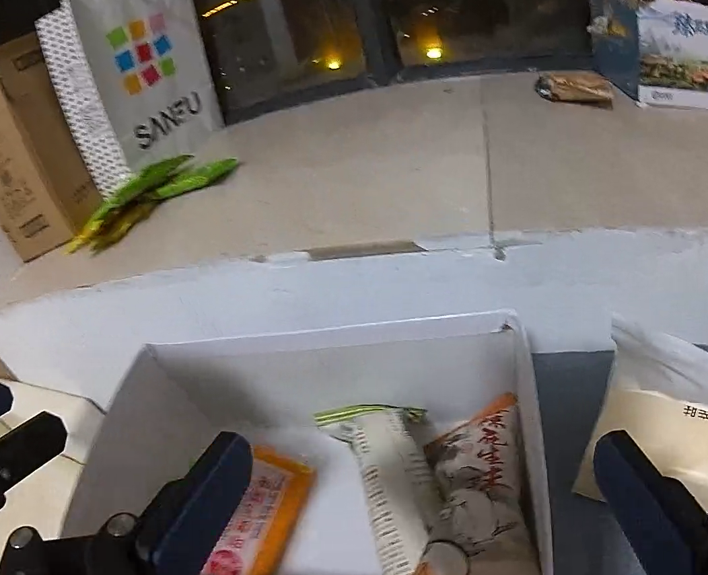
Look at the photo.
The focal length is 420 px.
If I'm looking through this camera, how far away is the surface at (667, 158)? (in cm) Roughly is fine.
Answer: 29 centimetres
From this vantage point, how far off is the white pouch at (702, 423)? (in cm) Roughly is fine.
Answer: 16 centimetres
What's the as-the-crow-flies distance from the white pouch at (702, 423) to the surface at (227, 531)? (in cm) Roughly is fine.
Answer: 32 centimetres
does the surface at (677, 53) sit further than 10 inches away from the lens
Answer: Yes
